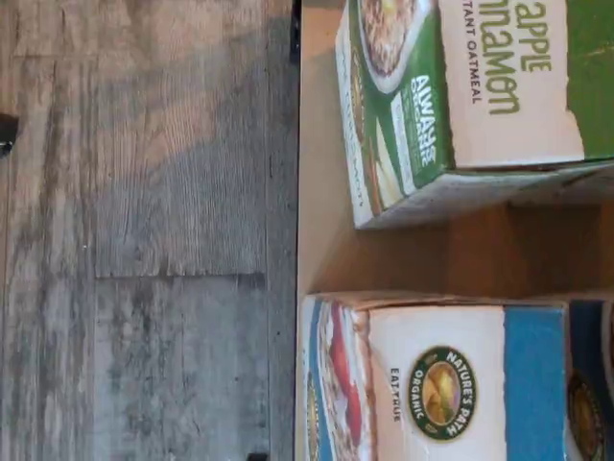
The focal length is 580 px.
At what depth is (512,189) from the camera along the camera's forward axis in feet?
0.728

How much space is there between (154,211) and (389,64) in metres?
0.282

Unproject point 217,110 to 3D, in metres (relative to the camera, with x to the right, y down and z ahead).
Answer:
(-0.079, -0.104, 0.465)

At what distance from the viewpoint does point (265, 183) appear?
461 millimetres

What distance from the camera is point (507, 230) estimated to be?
1.264ft

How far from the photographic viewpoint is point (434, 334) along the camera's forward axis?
0.178 meters

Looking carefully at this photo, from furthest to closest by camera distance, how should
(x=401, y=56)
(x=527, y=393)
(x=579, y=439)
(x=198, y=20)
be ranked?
1. (x=198, y=20)
2. (x=579, y=439)
3. (x=401, y=56)
4. (x=527, y=393)

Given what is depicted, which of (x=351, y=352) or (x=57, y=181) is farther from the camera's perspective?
(x=57, y=181)

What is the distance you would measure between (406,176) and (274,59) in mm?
286

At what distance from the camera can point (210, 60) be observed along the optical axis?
46.9 cm

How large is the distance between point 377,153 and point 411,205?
3.4 cm

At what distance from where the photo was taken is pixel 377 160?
0.885 ft

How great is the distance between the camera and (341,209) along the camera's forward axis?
38.0cm

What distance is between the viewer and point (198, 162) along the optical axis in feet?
1.512

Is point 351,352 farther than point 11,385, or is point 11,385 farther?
point 11,385

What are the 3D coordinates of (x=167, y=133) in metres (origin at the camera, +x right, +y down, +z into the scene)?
(-0.118, -0.086, 0.462)

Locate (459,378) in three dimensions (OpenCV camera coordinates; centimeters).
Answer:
(4.4, 4.2, 17.8)

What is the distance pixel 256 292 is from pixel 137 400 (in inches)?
4.77

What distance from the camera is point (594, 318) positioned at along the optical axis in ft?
0.917

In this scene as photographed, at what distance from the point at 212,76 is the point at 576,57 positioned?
33.6cm

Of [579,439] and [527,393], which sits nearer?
[527,393]

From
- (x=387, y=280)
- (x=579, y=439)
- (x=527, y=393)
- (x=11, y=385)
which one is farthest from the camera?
(x=11, y=385)

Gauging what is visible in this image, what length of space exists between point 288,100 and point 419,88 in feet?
0.955
